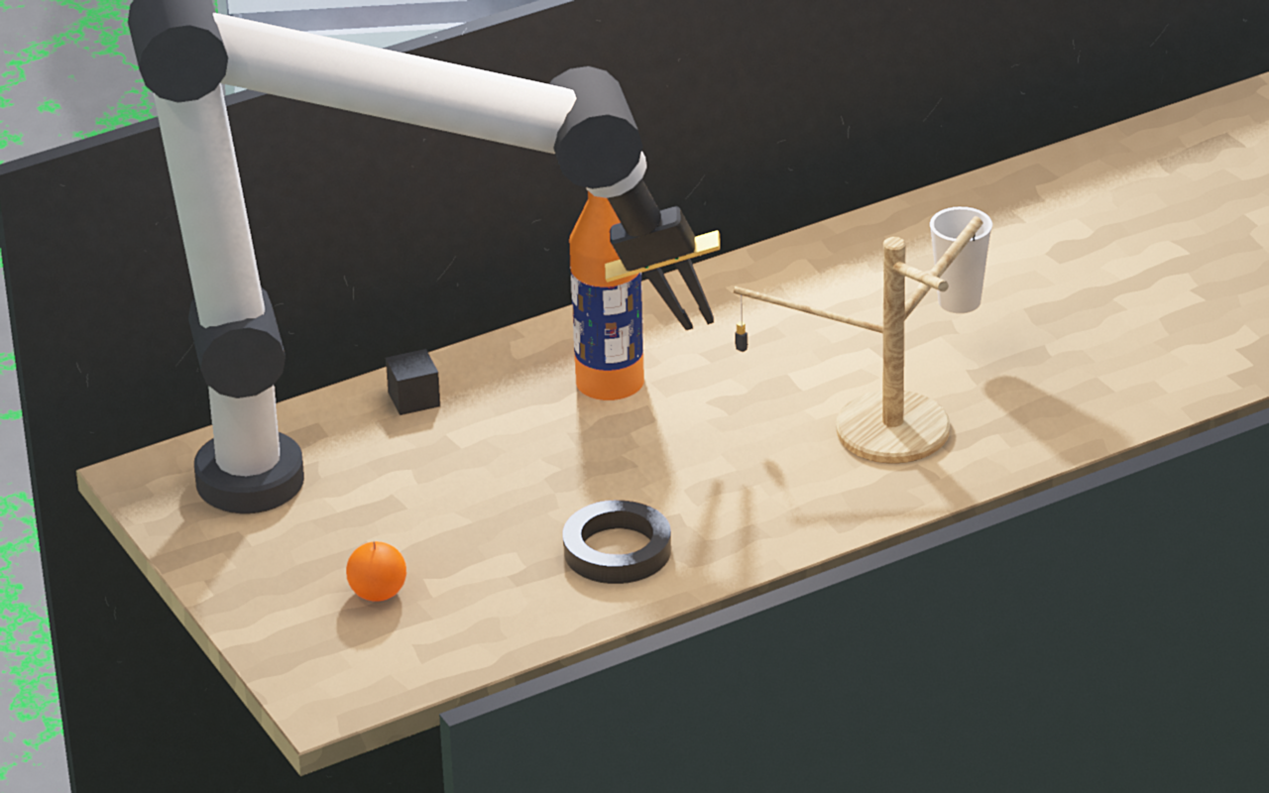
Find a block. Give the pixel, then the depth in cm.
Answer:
(412,382), 488.9 cm

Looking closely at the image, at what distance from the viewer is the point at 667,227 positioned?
4696mm

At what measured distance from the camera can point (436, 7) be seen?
6.44 metres

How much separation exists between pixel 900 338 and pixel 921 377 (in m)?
0.17

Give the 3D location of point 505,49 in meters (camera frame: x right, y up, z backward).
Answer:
(-0.143, 0.384, -4.982)

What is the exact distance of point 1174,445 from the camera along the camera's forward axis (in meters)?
4.30

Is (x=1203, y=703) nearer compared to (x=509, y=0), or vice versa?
(x=1203, y=703)

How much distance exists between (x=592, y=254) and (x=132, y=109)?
7.674 feet

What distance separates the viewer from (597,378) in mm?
4907

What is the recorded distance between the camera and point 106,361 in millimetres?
4928

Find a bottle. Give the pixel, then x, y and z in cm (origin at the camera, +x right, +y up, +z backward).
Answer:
(604, 310), at (-3.3, 9.2, -485.2)

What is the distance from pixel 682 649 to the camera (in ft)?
13.41

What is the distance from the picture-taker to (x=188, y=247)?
461.0 centimetres

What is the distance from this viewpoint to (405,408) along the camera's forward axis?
4.91 meters

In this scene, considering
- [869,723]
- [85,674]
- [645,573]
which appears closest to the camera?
[869,723]

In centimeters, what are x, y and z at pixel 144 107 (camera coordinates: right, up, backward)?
(-76.4, 45.0, -701.8)

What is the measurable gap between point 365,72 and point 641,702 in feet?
2.56

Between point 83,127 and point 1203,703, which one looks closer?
point 1203,703

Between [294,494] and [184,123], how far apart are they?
478mm
